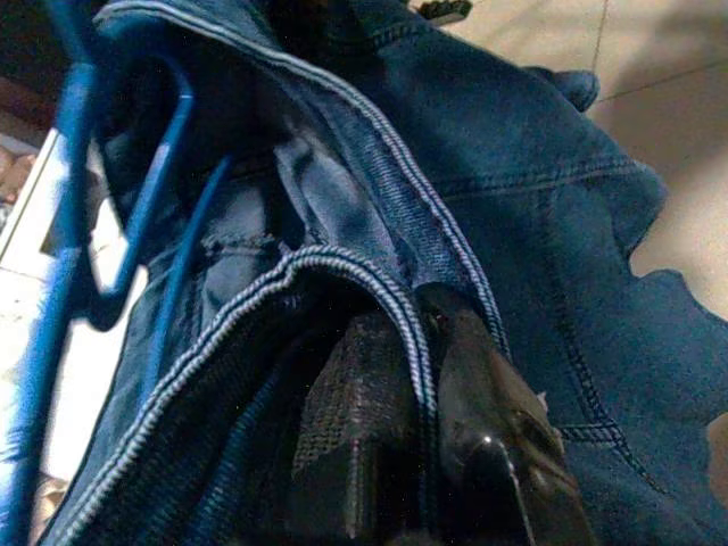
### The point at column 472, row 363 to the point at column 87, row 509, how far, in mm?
roughly 55 millimeters

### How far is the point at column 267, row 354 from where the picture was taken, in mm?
Its depth is about 79 millimeters.

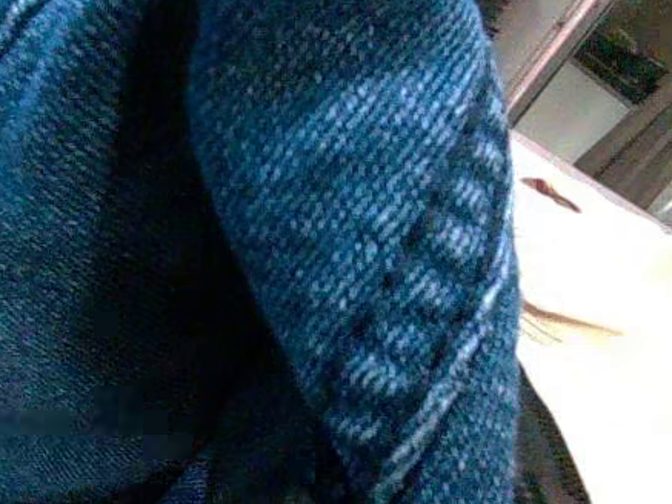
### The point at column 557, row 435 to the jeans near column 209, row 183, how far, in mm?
roughly 51 millimeters

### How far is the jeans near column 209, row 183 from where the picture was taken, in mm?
Its depth is about 58 millimeters.

